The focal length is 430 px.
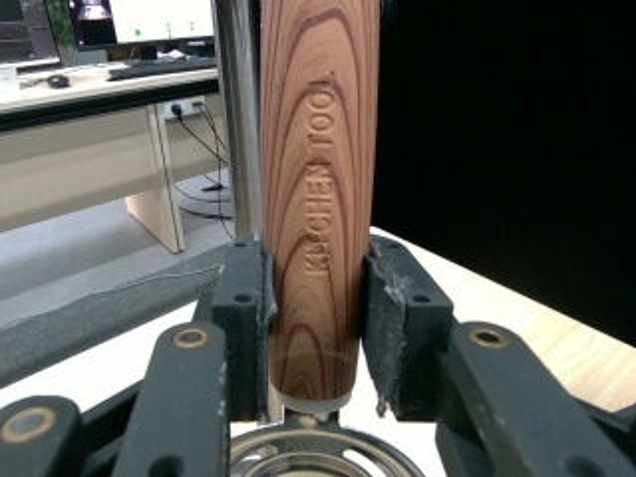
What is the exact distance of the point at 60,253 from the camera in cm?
203.3

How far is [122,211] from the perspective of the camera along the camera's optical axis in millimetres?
2435

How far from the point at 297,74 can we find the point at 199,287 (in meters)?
1.833

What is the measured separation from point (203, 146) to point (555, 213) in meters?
1.397

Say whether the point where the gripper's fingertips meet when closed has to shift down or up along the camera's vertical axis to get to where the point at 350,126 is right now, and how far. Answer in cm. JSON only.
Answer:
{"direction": "up", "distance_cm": 3.0}

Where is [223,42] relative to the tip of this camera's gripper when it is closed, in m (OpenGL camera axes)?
(-0.037, 0.086, -0.055)

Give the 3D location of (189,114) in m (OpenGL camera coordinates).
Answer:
(-0.543, 0.525, -1.780)

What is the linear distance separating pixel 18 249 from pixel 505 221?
2203 millimetres

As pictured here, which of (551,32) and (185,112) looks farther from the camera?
(185,112)

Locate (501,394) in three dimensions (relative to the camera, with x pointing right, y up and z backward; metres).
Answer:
(0.024, -0.021, -0.060)

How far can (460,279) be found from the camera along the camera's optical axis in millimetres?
645

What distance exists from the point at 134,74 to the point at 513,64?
1.385m

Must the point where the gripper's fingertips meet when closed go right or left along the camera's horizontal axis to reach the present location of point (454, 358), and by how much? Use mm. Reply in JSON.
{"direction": "right", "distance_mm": 23}

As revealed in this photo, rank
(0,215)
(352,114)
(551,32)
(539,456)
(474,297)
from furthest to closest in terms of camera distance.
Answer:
(0,215) → (551,32) → (474,297) → (352,114) → (539,456)

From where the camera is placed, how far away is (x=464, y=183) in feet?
3.899

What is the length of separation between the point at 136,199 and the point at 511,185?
184.0 centimetres

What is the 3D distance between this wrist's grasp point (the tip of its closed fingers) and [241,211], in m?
0.099

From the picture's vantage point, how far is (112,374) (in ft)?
1.546

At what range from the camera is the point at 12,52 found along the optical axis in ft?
5.329

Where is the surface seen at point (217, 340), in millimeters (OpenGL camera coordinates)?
(-16, -17, -69)

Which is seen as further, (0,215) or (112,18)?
(112,18)

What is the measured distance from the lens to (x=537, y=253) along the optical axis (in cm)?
113.2

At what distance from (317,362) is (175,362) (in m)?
0.041

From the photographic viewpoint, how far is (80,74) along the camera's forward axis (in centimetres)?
170.1

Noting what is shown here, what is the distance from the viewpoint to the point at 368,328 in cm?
9.7

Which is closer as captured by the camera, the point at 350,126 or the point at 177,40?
the point at 350,126

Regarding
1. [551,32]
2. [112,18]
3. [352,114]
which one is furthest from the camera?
[112,18]
